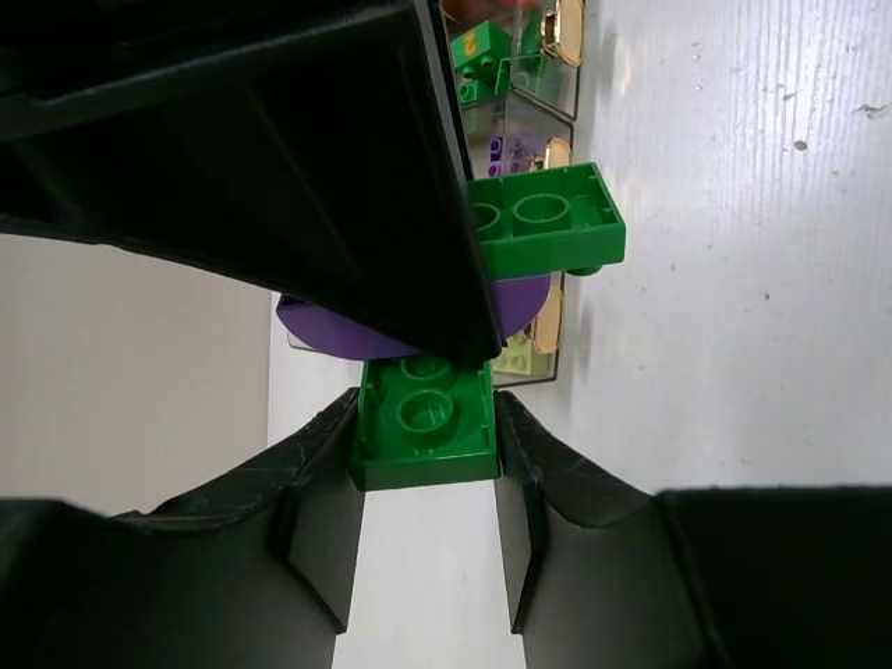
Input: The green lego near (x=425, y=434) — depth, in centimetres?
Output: 12
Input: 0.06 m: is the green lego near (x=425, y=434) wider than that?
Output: no
